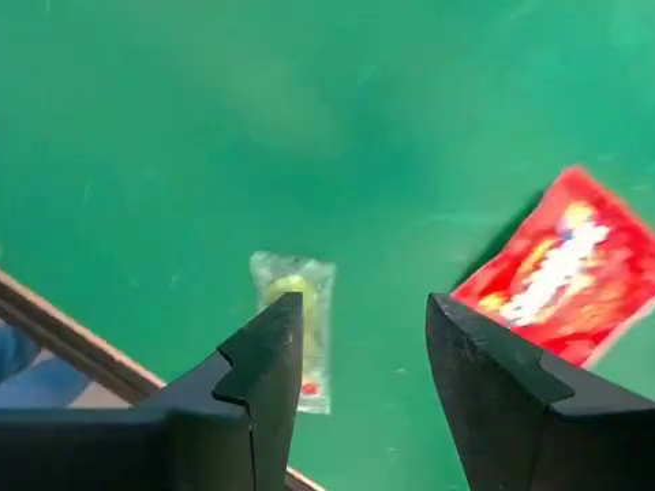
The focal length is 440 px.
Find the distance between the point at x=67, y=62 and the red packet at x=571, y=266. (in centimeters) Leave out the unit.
24.9
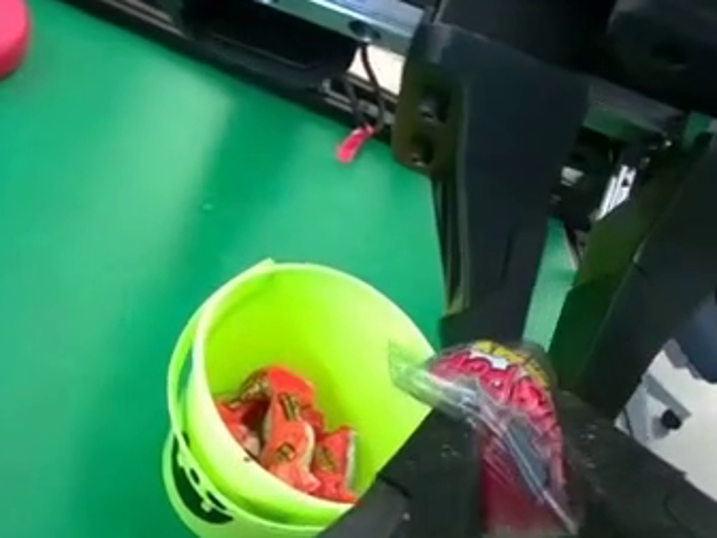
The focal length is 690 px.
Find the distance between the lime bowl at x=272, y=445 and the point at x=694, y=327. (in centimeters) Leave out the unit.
143.8
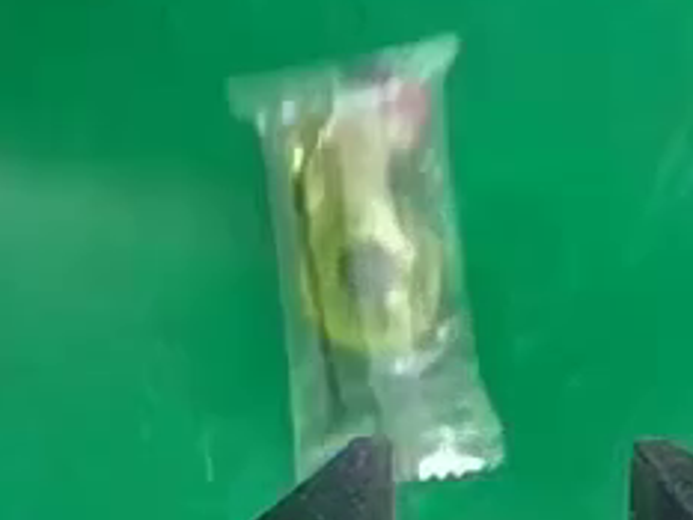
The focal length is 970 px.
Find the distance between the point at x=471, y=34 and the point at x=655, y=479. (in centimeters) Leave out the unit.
10.4
